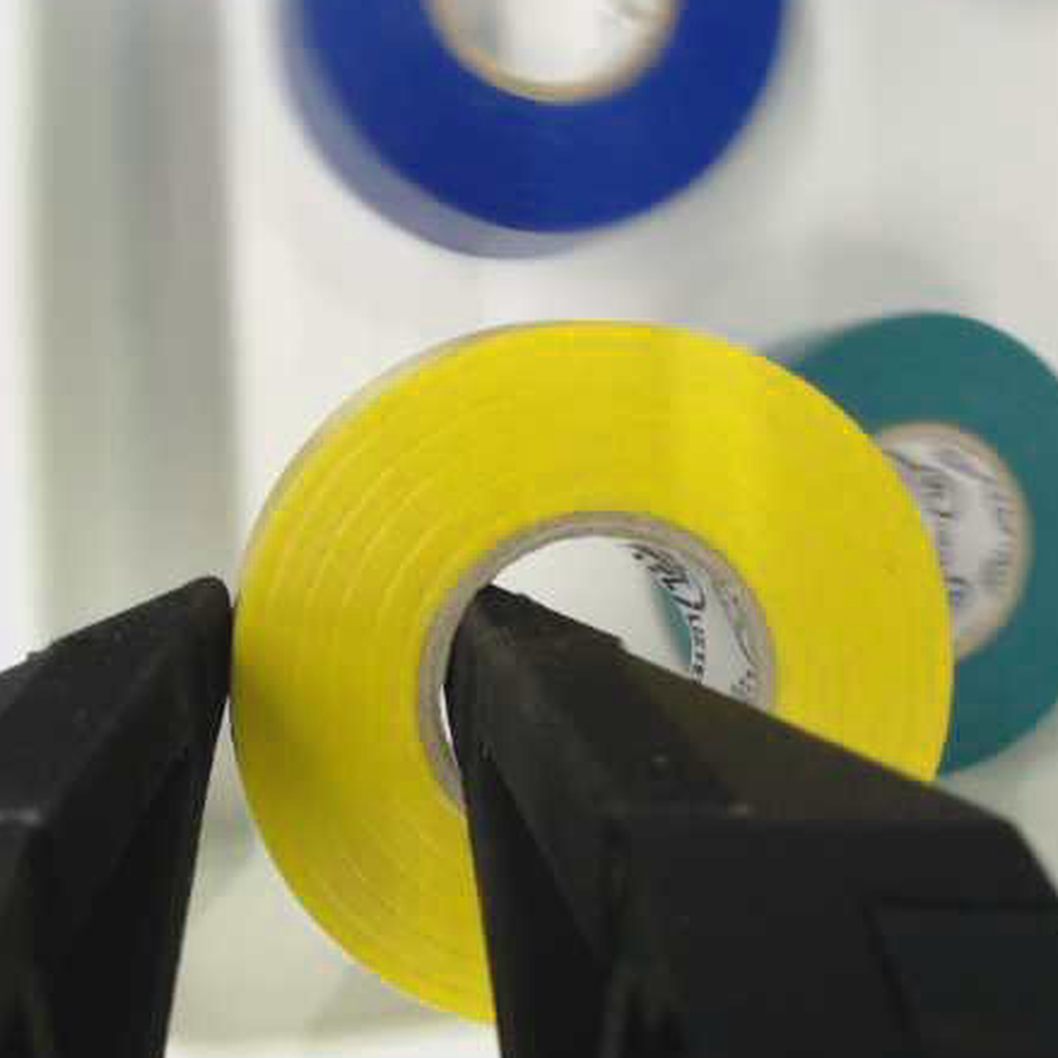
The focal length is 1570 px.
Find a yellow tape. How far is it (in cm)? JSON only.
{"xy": [504, 435], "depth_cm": 14.0}
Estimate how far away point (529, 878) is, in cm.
12.4
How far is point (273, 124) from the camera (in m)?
0.23
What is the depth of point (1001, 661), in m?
0.24
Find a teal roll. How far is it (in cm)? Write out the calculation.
Position in the image: (982, 430)
Opposite edges: (906, 317), (1057, 698)
Size in the image = √((1057 - 906)² + (698 - 317)²) = 410 px
Actual size ≈ 6.3 cm
Depth = focal length · actual size / size in the image = 1570 · 6.3 / 410 = 24.1 cm
